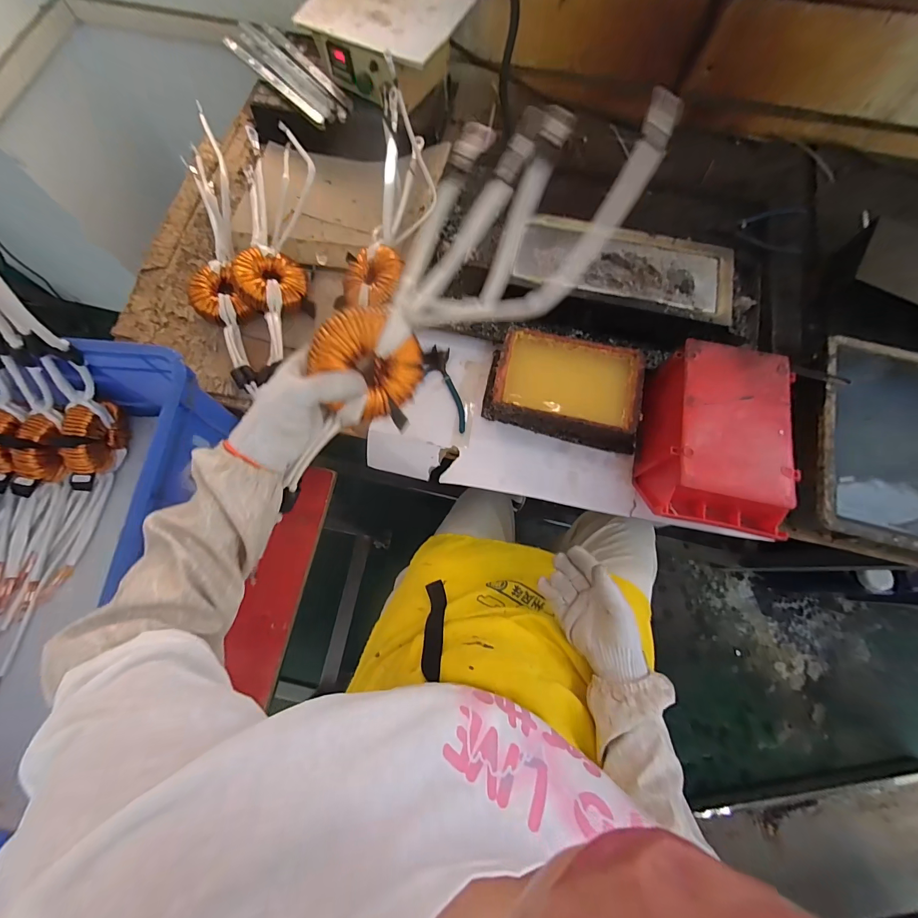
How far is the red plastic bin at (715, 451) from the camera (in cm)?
51.9
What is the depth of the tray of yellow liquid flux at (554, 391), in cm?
57.4
